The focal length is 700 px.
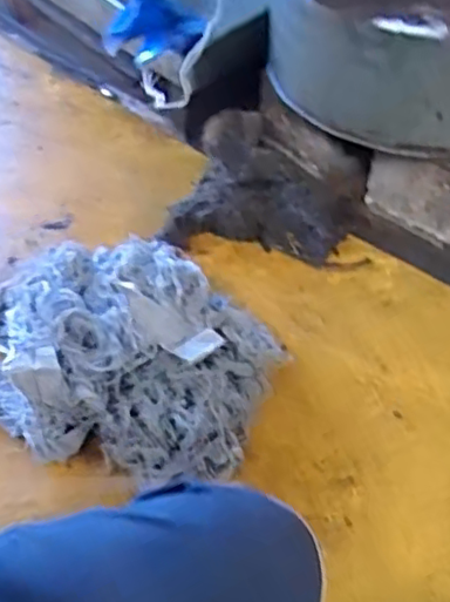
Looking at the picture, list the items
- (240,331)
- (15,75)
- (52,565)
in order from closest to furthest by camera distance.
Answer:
(52,565)
(240,331)
(15,75)

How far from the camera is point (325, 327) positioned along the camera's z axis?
1125mm

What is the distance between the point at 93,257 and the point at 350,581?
59.8cm

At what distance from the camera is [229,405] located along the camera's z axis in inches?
38.63

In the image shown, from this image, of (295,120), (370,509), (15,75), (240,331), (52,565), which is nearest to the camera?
(52,565)

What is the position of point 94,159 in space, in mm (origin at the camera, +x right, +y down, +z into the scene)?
(-249, -268, 1388)

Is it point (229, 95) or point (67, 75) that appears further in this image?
point (67, 75)

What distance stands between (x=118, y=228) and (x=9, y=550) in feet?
3.129

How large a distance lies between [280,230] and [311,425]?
1.272 feet

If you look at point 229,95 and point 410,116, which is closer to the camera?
point 410,116

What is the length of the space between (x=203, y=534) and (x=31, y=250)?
942 millimetres

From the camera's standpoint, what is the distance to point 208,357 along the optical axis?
1.001 m

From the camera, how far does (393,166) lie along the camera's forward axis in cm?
120.5

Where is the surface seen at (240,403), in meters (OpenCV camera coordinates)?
(0.023, 0.149, 1.011)

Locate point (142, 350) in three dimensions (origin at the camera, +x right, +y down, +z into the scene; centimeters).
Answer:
(-11.2, 6.8, 96.0)

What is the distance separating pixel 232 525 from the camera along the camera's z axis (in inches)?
16.19

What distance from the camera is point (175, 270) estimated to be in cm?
104.0

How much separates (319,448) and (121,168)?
675 millimetres

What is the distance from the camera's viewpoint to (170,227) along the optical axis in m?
1.243

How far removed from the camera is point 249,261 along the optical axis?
1221 mm

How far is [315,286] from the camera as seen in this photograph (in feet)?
3.870

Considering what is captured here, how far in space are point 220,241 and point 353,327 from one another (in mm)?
291

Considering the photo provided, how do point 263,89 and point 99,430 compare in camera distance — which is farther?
point 263,89
